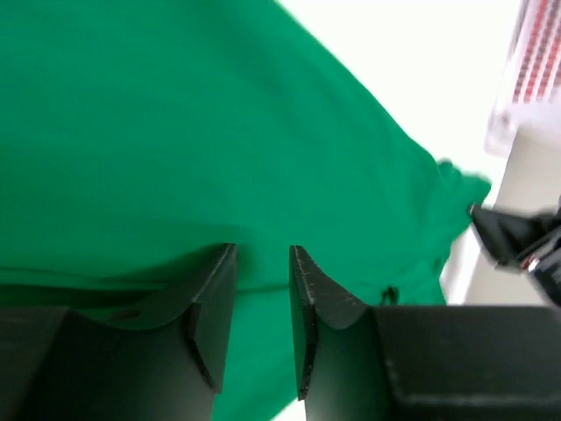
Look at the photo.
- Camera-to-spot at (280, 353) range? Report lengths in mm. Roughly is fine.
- 208mm
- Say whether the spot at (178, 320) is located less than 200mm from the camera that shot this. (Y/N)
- Y
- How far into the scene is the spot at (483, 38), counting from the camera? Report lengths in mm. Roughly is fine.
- 358mm
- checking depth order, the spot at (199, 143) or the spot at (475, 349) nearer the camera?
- the spot at (475, 349)
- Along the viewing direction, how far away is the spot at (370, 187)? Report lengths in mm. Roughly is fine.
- 247mm
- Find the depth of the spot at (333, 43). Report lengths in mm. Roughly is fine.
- 176mm
